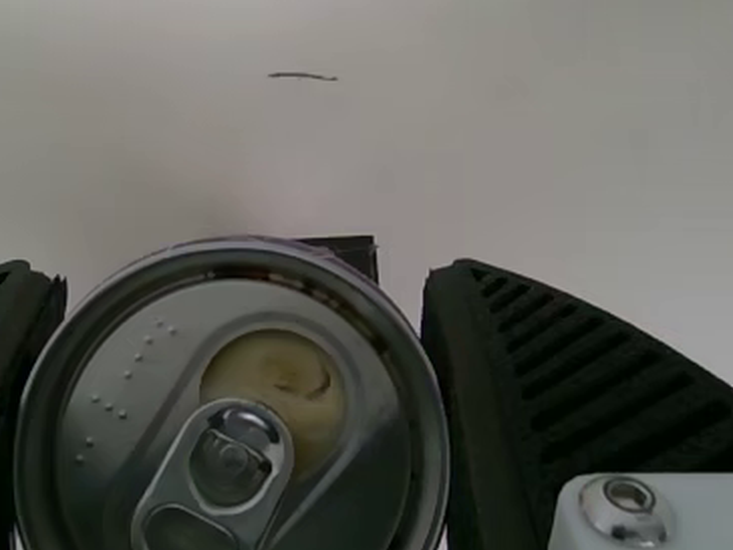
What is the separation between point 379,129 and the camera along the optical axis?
26.4cm

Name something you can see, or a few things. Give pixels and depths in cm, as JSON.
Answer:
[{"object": "silver-lidded can", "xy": [234, 462], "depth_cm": 10.0}]

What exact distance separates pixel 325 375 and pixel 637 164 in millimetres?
200

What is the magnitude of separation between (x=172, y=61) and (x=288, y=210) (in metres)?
0.065

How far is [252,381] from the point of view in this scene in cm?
10.4

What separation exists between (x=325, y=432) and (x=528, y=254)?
0.174 m

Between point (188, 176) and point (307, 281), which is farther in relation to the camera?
point (188, 176)

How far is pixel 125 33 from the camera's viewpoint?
256 mm

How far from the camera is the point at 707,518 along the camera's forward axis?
0.073 meters

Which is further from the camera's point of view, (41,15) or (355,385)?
(41,15)

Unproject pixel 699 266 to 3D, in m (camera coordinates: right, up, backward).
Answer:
(0.111, 0.003, -0.273)

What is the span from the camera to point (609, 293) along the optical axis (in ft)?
0.881

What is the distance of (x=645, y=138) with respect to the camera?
0.898 feet

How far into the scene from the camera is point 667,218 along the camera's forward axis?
0.894 ft

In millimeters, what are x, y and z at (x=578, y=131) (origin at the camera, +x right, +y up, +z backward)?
(72, 49, -271)

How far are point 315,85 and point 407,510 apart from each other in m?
0.185

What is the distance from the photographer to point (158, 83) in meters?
0.256
